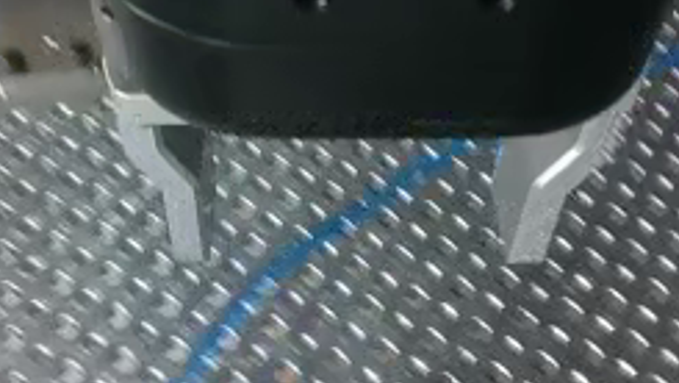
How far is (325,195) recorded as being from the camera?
37.4 centimetres

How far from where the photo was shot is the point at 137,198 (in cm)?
36.2

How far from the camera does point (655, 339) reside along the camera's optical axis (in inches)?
13.79

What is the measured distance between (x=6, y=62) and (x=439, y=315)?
0.230 m

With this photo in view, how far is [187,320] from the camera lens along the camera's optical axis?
33.3 cm

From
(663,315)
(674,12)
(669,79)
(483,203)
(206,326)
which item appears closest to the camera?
(206,326)

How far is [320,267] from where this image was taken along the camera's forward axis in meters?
0.352

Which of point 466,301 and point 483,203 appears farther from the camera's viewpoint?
point 483,203

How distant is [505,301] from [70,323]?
17.7 cm

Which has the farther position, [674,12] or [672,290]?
[674,12]

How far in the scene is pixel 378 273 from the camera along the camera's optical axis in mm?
354

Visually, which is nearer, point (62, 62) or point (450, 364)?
point (450, 364)

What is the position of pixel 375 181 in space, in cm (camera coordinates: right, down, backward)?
(1.6, -0.4, -38.1)

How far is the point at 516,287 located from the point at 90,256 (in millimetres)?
179

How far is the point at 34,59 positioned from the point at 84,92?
0.095 ft

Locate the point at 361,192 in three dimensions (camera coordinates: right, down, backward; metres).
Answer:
(0.010, 0.001, -0.377)

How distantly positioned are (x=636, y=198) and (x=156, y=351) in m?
0.223

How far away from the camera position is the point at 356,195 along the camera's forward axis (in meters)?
0.375

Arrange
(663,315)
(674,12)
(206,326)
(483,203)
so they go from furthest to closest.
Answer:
(674,12) → (483,203) → (663,315) → (206,326)

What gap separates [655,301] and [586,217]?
46 mm

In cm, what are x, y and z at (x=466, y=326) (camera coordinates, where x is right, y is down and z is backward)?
(5.2, 5.5, -34.4)

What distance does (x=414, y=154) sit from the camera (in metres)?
0.392

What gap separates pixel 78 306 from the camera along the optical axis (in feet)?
1.085
